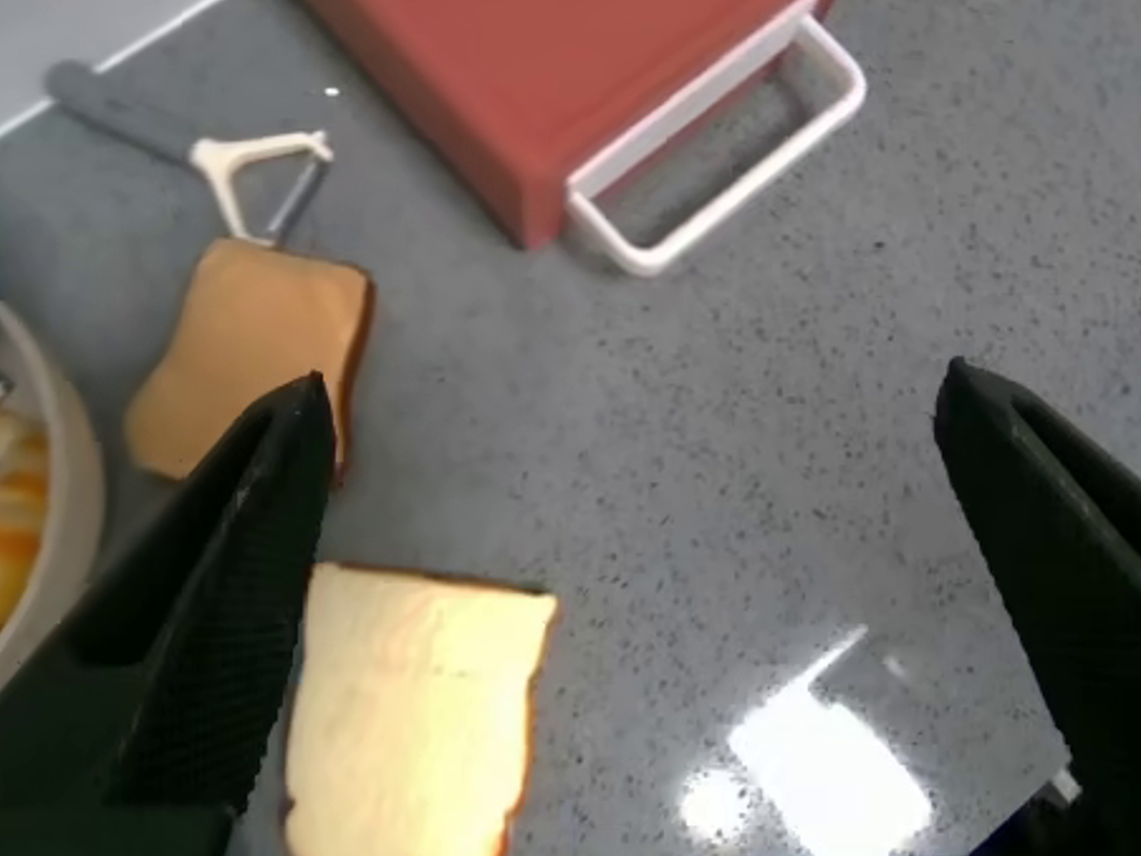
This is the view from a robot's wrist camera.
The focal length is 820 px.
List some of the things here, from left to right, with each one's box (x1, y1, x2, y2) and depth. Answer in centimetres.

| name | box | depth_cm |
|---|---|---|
| peeler | [45, 61, 333, 247] | 39.6 |
| bread slice | [124, 240, 374, 485] | 36.7 |

